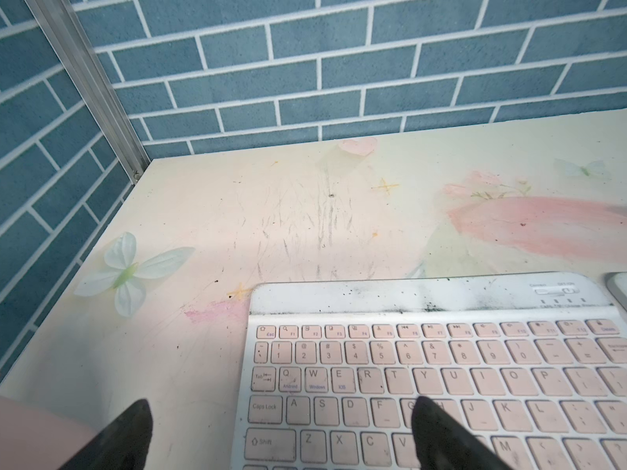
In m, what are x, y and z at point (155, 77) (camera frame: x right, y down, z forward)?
(-0.224, -0.209, 0.356)

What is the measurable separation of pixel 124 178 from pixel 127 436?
0.442m

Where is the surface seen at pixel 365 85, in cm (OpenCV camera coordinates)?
(6.7, -18.9, 37.6)

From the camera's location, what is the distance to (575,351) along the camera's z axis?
0.175 metres

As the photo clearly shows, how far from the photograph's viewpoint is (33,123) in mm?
277

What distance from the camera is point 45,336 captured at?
195 mm

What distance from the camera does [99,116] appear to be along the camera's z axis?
354mm

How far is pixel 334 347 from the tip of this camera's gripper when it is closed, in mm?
93

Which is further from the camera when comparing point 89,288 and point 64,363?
point 89,288

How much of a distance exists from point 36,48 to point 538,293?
21.63 inches

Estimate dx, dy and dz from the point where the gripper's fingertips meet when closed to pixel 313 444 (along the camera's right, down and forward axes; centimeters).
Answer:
(1.0, 5.6, 5.2)

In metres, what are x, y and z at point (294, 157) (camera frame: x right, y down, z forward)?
(-0.029, -0.100, 0.370)

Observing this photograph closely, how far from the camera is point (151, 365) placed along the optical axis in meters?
0.180

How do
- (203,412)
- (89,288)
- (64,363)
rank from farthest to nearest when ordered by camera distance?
(89,288)
(64,363)
(203,412)

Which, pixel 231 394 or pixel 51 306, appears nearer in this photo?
pixel 231 394

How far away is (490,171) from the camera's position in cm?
31.4

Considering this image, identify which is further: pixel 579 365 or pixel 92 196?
pixel 92 196

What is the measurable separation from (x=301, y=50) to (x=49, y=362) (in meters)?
0.406

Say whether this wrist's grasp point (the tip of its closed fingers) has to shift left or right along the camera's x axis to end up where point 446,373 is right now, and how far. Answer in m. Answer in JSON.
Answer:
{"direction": "right", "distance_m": 0.091}

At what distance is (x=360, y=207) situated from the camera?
287 millimetres

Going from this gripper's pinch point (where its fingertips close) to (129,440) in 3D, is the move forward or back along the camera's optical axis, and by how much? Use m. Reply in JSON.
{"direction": "back", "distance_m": 0.023}

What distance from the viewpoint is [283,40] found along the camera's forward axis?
1.112 ft

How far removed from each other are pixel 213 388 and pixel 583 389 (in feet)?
0.708

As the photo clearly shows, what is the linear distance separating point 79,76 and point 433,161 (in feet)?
1.531

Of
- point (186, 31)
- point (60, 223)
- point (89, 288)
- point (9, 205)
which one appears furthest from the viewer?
point (186, 31)

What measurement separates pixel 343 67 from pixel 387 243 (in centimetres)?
24.3

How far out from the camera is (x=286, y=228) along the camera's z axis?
0.891ft
